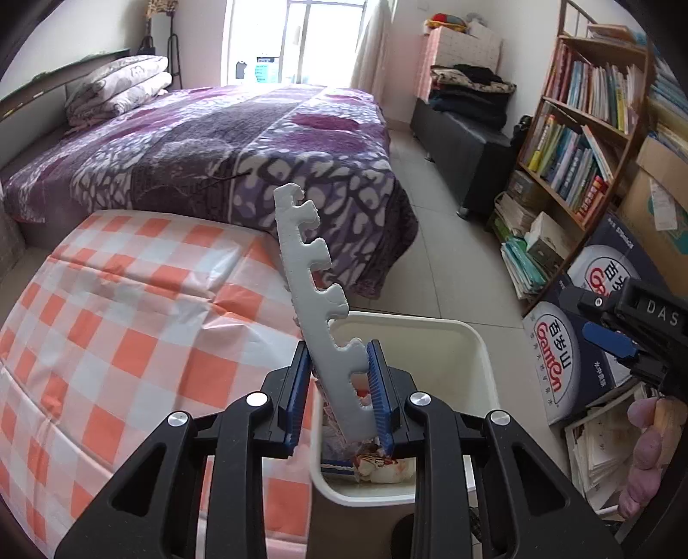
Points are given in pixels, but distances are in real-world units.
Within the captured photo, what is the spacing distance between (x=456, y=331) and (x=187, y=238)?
434mm

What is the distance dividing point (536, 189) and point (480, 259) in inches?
14.27

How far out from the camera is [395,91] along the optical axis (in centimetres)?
177.8

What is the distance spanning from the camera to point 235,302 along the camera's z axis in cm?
31.7

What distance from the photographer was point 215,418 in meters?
0.070

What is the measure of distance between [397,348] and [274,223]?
0.283m

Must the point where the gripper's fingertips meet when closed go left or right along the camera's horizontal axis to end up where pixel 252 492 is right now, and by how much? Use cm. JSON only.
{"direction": "left", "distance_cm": 1.9}

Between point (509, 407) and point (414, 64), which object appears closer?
point (509, 407)

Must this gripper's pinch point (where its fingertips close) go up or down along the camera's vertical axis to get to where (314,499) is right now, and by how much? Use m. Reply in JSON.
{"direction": "down", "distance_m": 0.164}

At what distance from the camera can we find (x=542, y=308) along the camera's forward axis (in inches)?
24.39

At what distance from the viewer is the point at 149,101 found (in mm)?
1113

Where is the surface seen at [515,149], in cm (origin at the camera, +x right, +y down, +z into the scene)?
(69.9, -53.7, 77.6)

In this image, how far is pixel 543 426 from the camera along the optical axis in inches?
18.68

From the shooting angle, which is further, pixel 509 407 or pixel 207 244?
pixel 509 407

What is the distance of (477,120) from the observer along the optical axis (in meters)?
1.175

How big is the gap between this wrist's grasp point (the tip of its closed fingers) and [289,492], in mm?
163

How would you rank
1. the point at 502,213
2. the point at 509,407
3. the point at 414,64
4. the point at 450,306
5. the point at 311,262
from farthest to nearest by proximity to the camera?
the point at 414,64 > the point at 502,213 > the point at 450,306 > the point at 509,407 > the point at 311,262

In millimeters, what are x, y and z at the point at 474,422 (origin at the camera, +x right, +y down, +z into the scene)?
(43, 43, 68)

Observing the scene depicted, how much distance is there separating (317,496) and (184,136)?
701mm

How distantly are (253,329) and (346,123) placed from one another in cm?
59.0

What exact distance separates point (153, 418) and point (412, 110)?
252.5cm

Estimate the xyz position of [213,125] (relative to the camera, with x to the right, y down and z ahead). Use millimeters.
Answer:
(-313, -399, 521)

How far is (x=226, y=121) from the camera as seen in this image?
0.545 meters

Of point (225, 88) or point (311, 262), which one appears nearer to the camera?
point (311, 262)

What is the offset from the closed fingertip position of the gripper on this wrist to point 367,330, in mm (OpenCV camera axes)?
(37, 22, 203)

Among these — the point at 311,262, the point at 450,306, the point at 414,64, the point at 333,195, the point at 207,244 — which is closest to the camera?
the point at 311,262

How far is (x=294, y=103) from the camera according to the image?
0.772 meters
